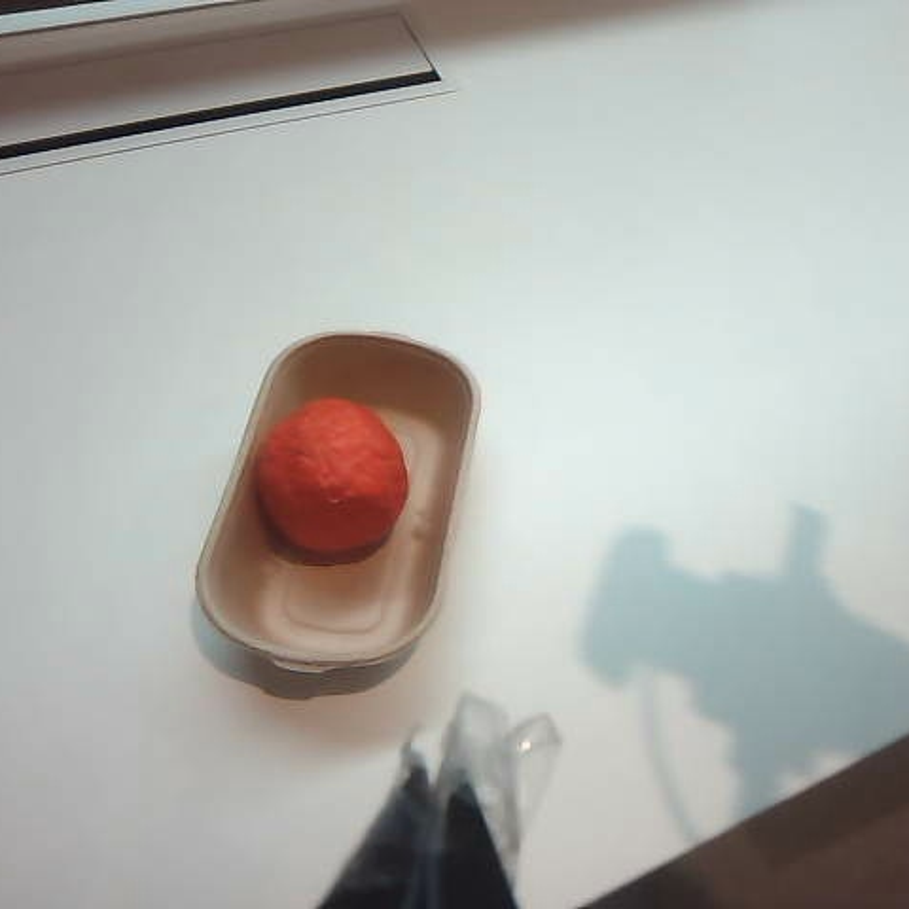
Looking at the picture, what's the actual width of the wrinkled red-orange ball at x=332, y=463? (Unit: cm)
about 7.1 centimeters
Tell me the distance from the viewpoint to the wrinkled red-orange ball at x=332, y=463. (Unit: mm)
about 405 millimeters
